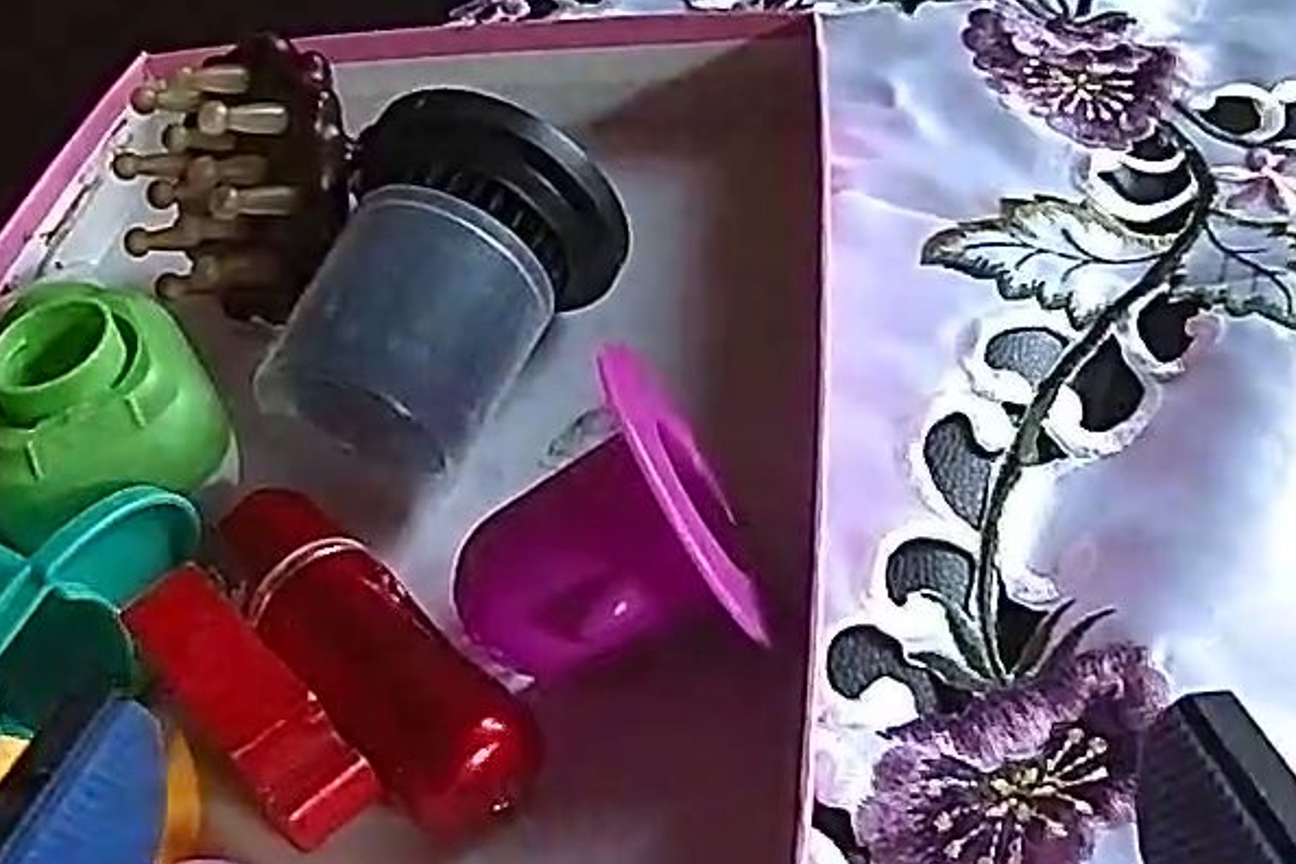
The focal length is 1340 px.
> is the red cylinder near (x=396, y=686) less than 50 mm across
yes
> hey, quick one: if someone slid the white flowered cloth near (x=1292, y=232) over to the red cylinder, would it be getting closer to the camera or farther from it?
closer
> I need the red cylinder at the magenta funnel. Do I move it left or right in the picture?
right
> Compared to the white flowered cloth near (x=1292, y=232), is the red cylinder more to the left or to the right in this photo?
left
> Image-space vertical direction needed to move the white flowered cloth near (x=1292, y=232) onto the red cylinder: up or down?
down
> The white flowered cloth near (x=1292, y=232) doesn't move. Which direction in the frame, up or down, does the magenta funnel have to travel to reach it?
up
